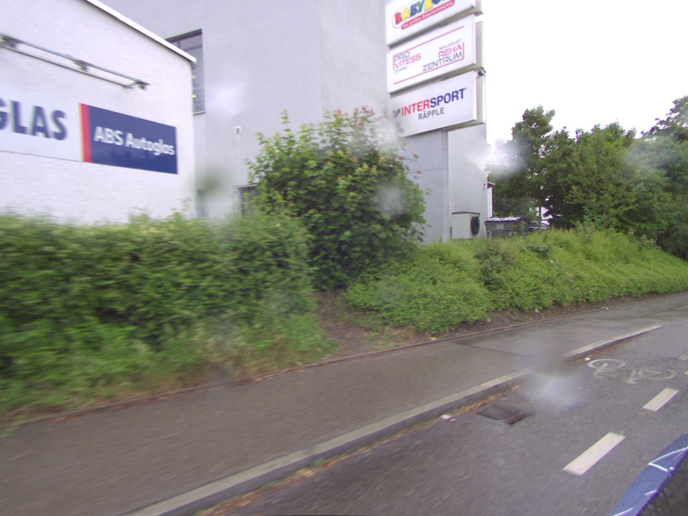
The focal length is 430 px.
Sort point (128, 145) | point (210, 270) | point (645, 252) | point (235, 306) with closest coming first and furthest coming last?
point (210, 270)
point (235, 306)
point (128, 145)
point (645, 252)

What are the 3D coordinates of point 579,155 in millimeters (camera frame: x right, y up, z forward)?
(10872, 4572, 20363)

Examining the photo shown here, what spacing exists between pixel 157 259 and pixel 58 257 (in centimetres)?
97

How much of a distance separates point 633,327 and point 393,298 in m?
5.29

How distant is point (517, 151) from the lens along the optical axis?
23.1 m

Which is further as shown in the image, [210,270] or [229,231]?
[229,231]

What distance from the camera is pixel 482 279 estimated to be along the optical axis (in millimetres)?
10167

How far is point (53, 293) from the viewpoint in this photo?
382cm

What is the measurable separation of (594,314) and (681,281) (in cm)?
1097

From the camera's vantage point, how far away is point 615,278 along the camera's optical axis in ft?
45.2

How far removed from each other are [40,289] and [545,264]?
11110mm

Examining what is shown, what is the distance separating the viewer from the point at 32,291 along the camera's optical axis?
147 inches

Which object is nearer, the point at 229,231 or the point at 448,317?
the point at 229,231

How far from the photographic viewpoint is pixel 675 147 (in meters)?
29.4

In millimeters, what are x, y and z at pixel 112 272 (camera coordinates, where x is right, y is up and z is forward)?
(-2345, -144, 4186)

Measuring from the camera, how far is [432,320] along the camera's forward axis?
734 cm

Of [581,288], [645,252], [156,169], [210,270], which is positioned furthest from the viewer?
[645,252]

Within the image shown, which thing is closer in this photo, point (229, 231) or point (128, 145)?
point (229, 231)

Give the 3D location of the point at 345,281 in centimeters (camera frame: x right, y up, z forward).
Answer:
(2, -43, 808)

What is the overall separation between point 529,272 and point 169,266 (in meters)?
8.87

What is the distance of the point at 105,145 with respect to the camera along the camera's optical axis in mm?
7743

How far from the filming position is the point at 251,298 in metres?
5.86

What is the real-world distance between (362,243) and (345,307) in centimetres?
115
